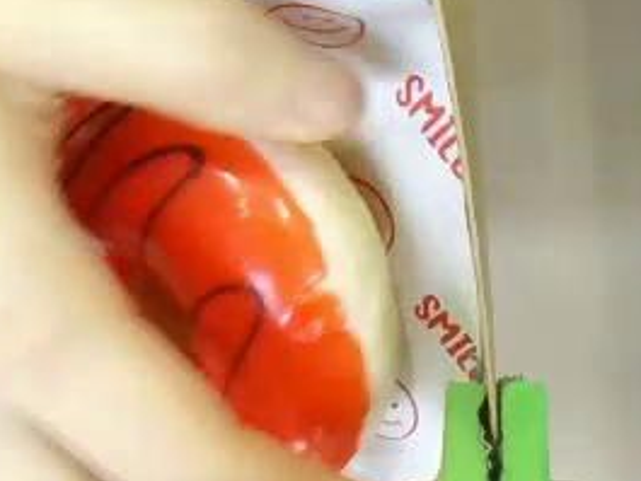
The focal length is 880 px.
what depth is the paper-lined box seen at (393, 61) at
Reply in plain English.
The paper-lined box seen at (393, 61) is at a depth of 14.2 cm.
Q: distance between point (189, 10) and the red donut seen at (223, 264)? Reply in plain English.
From point (189, 10) to the red donut seen at (223, 264) it is 4.5 cm.
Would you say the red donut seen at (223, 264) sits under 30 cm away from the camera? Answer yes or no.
Yes
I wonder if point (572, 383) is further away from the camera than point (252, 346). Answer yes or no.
Yes
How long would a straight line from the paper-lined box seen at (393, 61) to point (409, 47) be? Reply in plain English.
Going straight from the paper-lined box seen at (393, 61) to point (409, 47) covers 0.4 cm.
